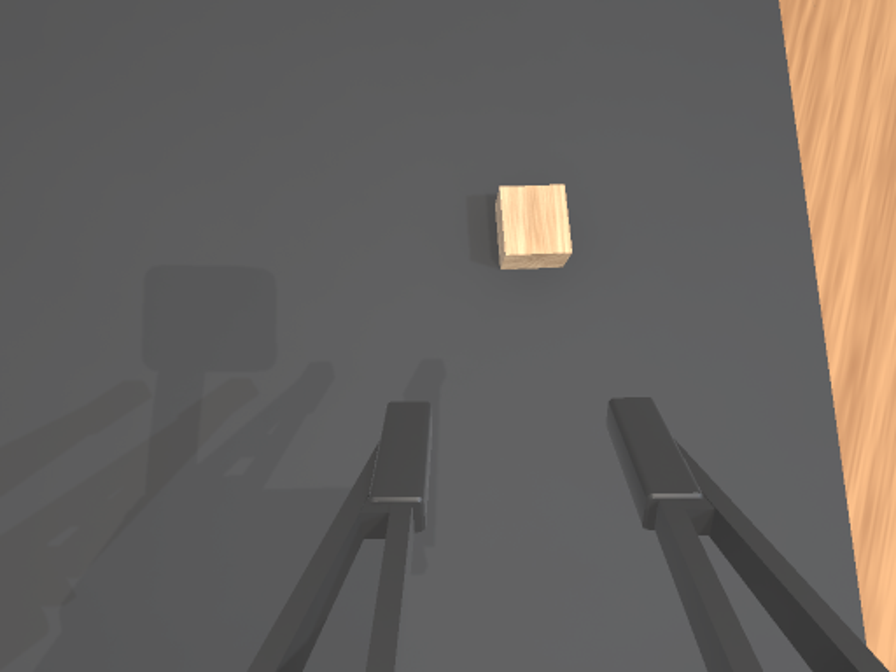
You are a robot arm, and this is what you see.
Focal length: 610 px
In this image, point (814,179) sits on the gripper's right.
In this image, the block at (532,226) sits on the gripper's right.
In this image, point (664,401) sits on the gripper's right.
In this image, point (168,646) sits on the gripper's left.
For the fingertips to be even with point (664,401), the arm must advance 13 cm.
